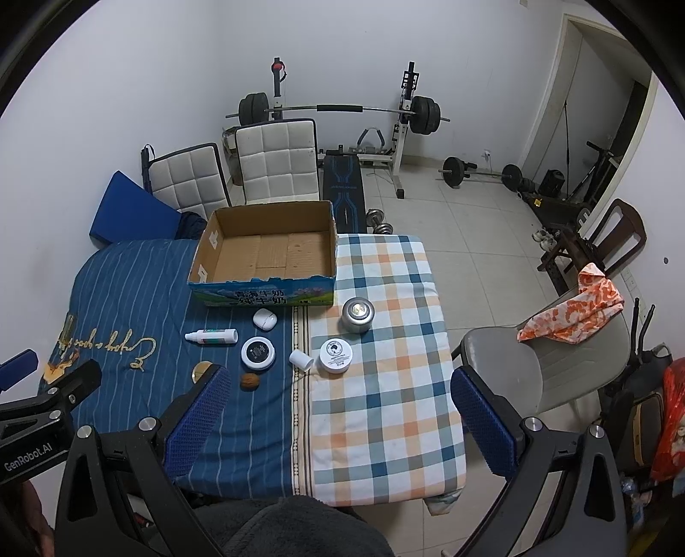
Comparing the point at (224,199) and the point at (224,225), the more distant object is the point at (224,199).
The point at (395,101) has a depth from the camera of 1.81 m.
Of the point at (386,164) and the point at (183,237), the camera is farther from the point at (386,164).
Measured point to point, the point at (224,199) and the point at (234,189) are 1.14 m apart.
